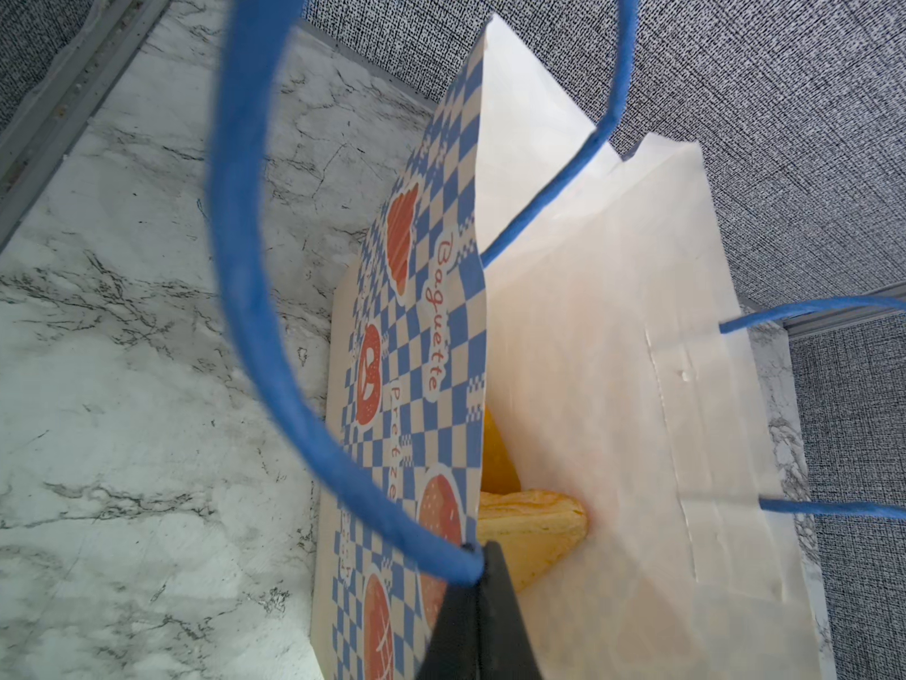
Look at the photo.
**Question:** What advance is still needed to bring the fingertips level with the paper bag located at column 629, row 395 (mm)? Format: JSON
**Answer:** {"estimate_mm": 106}

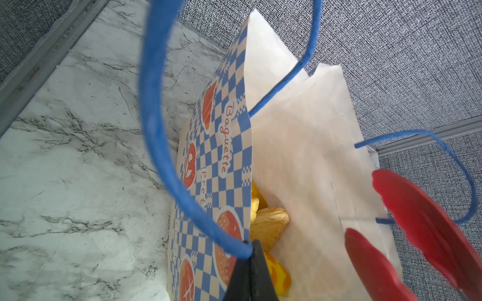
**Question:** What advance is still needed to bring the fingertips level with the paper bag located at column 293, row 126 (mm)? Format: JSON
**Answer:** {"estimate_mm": 156}

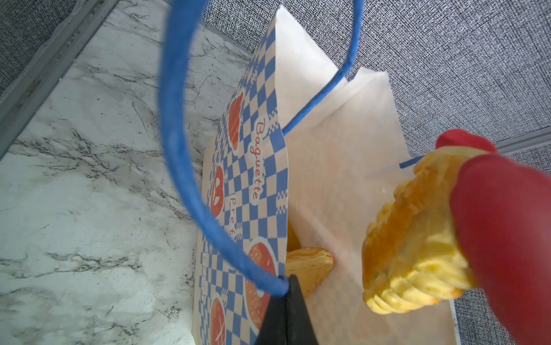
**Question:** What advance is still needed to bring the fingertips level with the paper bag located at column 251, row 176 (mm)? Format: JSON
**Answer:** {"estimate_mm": 44}

